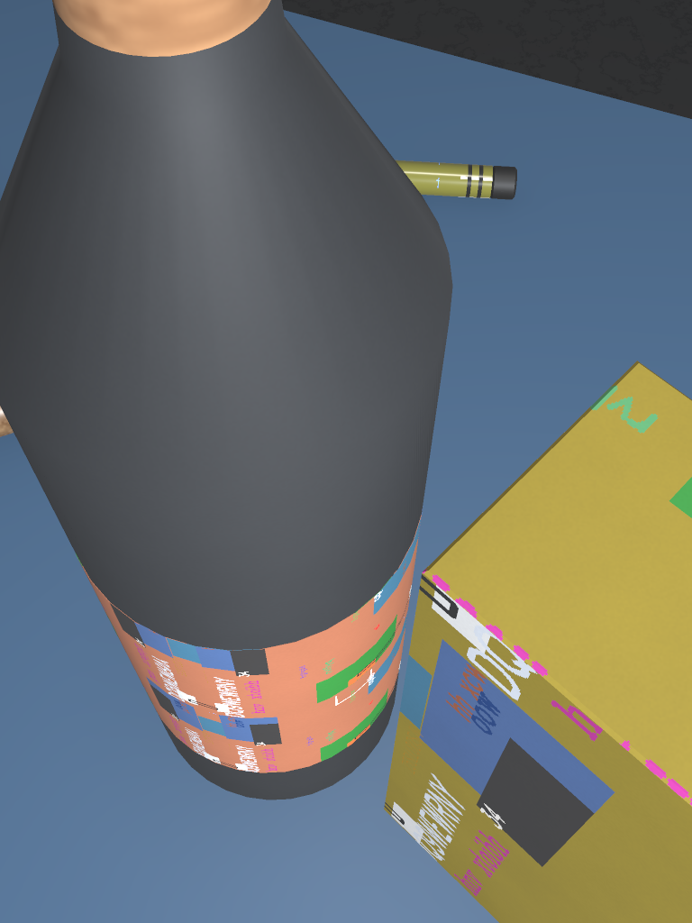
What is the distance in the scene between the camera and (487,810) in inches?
10.93

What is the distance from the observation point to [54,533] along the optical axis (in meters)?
0.43

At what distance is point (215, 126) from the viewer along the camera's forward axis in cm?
14.8

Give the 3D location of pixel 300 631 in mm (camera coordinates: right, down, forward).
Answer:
(-10, 38, 243)

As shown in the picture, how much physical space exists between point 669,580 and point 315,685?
0.11 metres

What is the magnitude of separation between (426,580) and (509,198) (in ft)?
1.15

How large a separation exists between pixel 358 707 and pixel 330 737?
0.63 inches

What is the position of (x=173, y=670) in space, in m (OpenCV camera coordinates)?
(-0.043, 0.052, 0.270)

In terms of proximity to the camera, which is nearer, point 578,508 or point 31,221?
point 31,221

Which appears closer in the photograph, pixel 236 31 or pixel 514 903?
pixel 236 31

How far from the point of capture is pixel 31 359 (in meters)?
0.18

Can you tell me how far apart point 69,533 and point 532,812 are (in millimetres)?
121

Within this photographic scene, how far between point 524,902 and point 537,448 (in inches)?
7.58

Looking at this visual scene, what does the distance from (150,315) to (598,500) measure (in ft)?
0.31

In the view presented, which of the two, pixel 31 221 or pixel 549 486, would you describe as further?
pixel 549 486

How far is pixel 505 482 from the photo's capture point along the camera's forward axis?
443mm

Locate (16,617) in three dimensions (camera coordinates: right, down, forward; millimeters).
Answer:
(-125, 59, 414)

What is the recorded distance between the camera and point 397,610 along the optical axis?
0.939 ft

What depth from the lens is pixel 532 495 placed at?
0.677 feet

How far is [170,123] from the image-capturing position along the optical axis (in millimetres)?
146

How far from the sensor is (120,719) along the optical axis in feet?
1.30

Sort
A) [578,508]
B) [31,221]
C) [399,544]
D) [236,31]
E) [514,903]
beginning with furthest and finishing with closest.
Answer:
[514,903] → [399,544] → [578,508] → [31,221] → [236,31]

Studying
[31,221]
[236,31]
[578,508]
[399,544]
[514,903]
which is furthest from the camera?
[514,903]
